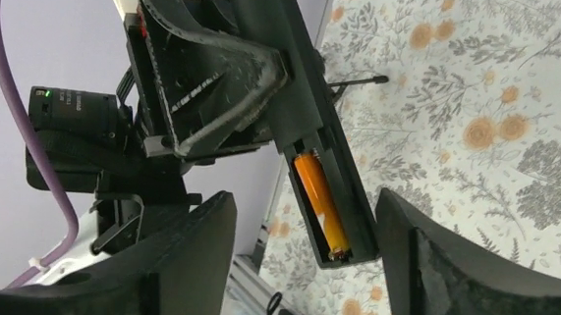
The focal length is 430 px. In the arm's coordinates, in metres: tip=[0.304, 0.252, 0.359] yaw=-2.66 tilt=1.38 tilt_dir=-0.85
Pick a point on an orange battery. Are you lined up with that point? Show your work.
Orange battery: pixel (308, 164)
Going straight down, the gripper lands at: (355, 209)
Gap right in the image ≈ -0.016 m
Gap up in the image ≈ 0.021 m
Image right, in the arm's axes = (cos(yaw), sin(yaw)) = (cos(-2.66), sin(-2.66)) = (-0.886, -0.463)
Image up, in the arm's axes = (-sin(yaw), cos(yaw)) = (0.463, -0.886)
Move = gap right × image right + gap up × image up = -0.016 × (-0.886, -0.463) + 0.021 × (0.463, -0.886) = (0.024, -0.011) m
New position = tip + move = (0.304, 0.252) + (0.024, -0.011) = (0.328, 0.241) m
Distance to move = √(0.024² + (-0.011)²) = 0.026 m
Lined up (within 0.02 m)? 0.026 ≥ 0.02, so no
